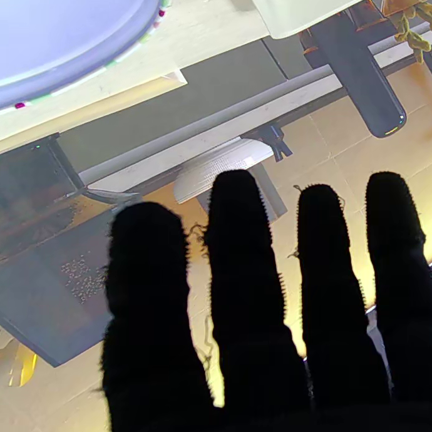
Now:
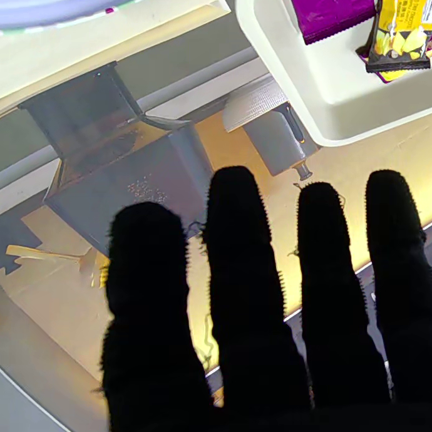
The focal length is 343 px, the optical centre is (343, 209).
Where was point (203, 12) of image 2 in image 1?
[158, 84]
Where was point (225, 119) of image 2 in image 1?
[176, 191]
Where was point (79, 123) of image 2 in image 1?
[10, 199]
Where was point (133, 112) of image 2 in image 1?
[73, 185]
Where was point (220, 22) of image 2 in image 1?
[175, 94]
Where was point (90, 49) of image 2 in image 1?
[28, 122]
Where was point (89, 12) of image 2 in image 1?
out of view
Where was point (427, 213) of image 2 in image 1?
hidden
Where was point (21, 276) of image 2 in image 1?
out of view
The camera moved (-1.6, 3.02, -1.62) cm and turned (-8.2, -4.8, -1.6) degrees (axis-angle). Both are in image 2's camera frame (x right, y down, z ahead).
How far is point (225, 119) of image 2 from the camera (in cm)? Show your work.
Match in image 1: (176, 191)
Lens distortion: small
With the camera's turn undone = (176, 191) rotated by (8.2, 4.8, 1.6) degrees = (209, 138)
Parallax in y = 138 - 119 = 19 px
Pixels from centre = 138 - 209 = -71 px
Depth = (focal length * move down - pixels from centre * move ahead) / parallax = (343 * 3.02 - (-71) * (-1.62)) / 19 = (1035.86 - 115.02) / 19 = 920.84 / 19 = 48.5 cm
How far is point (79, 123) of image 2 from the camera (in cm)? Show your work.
Match in image 1: (10, 199)
Lens distortion: too large to triangulate
Depth ~ 44.0 cm
